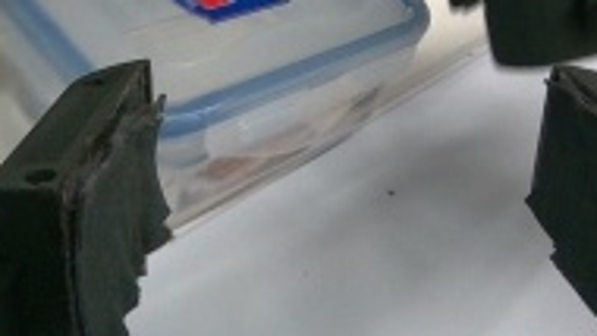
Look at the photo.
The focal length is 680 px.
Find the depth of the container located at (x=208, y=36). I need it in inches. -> Maybe 7.3 in.
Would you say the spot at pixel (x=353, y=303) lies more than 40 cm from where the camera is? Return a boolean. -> false
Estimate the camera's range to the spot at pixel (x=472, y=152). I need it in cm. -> The spot at pixel (x=472, y=152) sits about 28.1 cm away.
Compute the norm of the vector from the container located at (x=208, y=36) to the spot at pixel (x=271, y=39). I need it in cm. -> Estimated: 1.8 cm.
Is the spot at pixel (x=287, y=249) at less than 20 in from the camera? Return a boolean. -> true
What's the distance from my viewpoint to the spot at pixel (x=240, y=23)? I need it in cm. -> Estimated at 19.2 cm.
